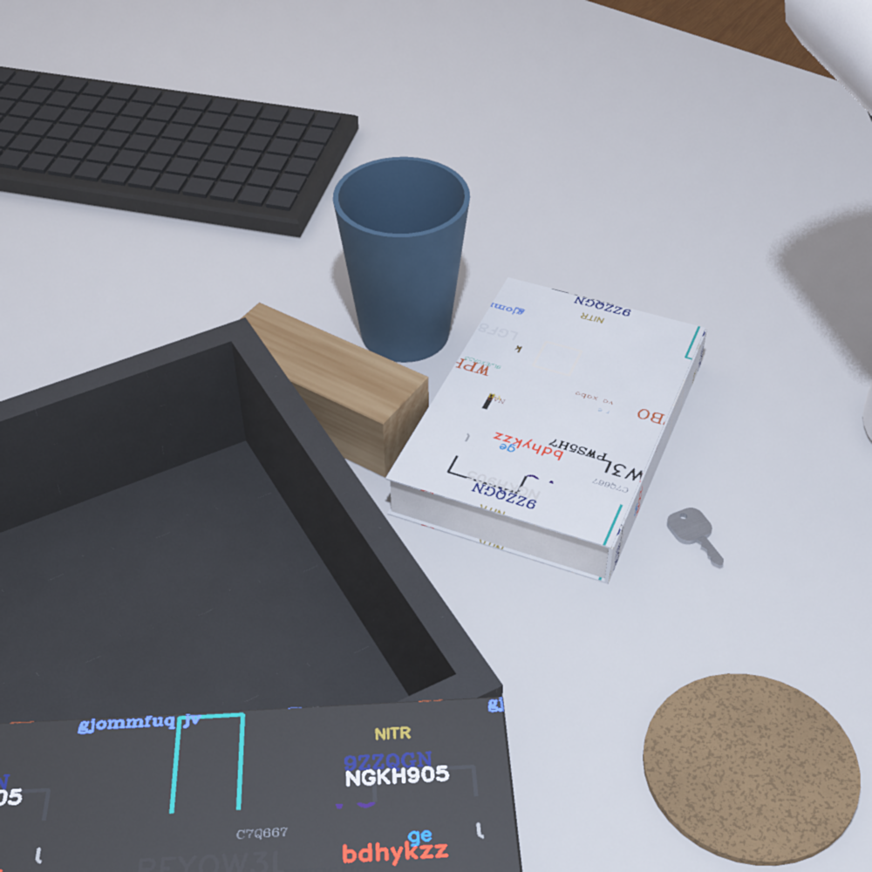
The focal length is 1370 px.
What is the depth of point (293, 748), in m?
0.366
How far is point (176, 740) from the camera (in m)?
0.368
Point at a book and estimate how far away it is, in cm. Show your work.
Position in the image: (549, 428)
Edge pixels: (446, 379), (657, 467)
Span in the image = sqrt((657 - 446)**2 + (467 - 379)**2) = 229 px
Real span ~ 12.3 cm
Distance = focal length * real span / span in the image = 1370 * 12.3 / 229 = 73.6 cm
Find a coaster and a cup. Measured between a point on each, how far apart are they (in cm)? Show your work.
Coaster: at (751, 769), depth ~ 60.2 cm
Cup: at (403, 265), depth ~ 73.4 cm
Gap across the image ~ 28.4 cm
Depth gap = 73.4 - 60.2 = 13.2 cm
Distance = sqrt(gap across the image**2 + depth gap**2) = sqrt(28.4**2 + 13.2**2) = 31.3 cm
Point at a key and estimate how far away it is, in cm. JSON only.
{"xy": [694, 532], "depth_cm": 69.9}
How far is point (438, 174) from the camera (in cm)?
76.7
